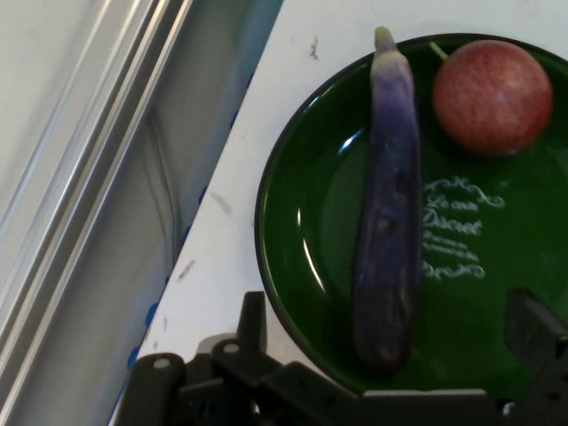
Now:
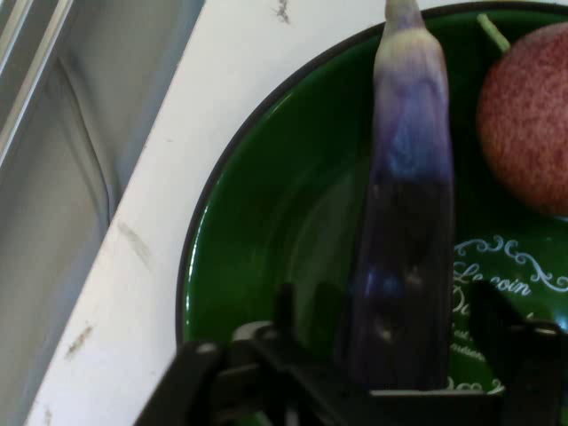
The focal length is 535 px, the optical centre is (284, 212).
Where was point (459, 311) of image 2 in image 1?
[435, 225]
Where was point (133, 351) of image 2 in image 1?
[223, 273]
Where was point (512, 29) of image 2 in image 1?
[449, 49]
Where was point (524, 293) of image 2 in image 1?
[474, 209]
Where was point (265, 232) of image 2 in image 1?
[308, 186]
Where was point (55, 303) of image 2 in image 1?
[130, 309]
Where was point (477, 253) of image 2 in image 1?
[443, 188]
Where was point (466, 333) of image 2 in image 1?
[439, 238]
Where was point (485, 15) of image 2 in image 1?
[433, 42]
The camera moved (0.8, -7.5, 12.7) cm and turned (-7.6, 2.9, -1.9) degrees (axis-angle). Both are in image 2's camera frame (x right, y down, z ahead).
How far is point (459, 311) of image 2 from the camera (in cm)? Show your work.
Same point in image 1: (435, 225)
Lens distortion: small
Without the rotation = (435, 225) rotated by (7.6, -2.9, 1.9) degrees = (407, 159)
Disparity in y = 159 − 311 = -152 px
Pixels from centre = 159 − 212 = -53 px
Depth = (focal length × move down − pixels from centre × move ahead) ÷ disparity = (535 × (-7.5) − (-53) × 12.7) ÷ (-152) = (-4012.5 − (-673.1)) ÷ (-152) = -3339.4 ÷ (-152) = 22.0 cm
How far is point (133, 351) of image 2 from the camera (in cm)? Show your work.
Same point in image 1: (223, 273)
Lens distortion: small
Without the rotation = (223, 273) rotated by (7.6, -2.9, 1.9) degrees = (195, 199)
Disparity in y = 199 − 351 = -152 px
Pixels from centre = 199 − 212 = -13 px
Depth = (focal length × move down − pixels from centre × move ahead) ÷ disparity = (535 × (-7.5) − (-13) × 12.7) ÷ (-152) = (-4012.5 − (-165.1)) ÷ (-152) = -3847.4 ÷ (-152) = 25.3 cm
